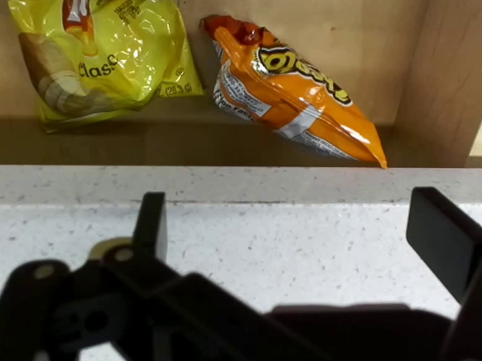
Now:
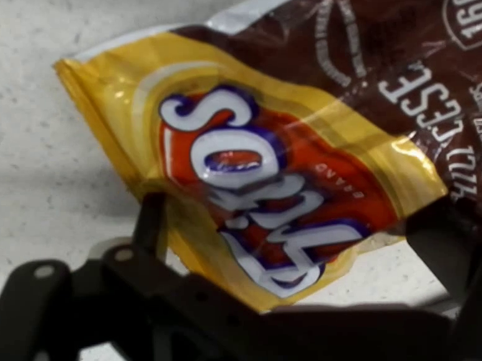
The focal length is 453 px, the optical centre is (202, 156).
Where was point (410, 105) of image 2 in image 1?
out of view
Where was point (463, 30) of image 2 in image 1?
out of view
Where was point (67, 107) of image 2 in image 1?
out of view
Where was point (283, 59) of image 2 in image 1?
out of view
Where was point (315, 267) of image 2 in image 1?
out of view
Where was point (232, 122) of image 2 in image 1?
out of view
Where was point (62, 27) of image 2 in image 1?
out of view
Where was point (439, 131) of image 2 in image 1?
out of view
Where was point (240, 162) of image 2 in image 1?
out of view
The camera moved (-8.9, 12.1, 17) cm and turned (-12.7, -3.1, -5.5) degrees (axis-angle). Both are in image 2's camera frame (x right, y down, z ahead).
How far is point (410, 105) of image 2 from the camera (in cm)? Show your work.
Same point in image 1: out of view, so can't triangulate
Estimated depth: about 12.0 cm
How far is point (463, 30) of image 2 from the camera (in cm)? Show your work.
Same point in image 1: out of view, so can't triangulate
Estimated depth: about 11.3 cm
